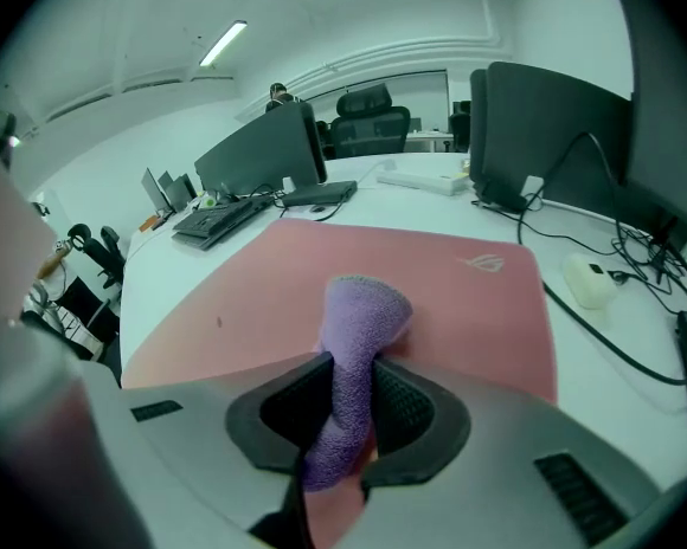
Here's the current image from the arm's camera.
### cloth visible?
Yes

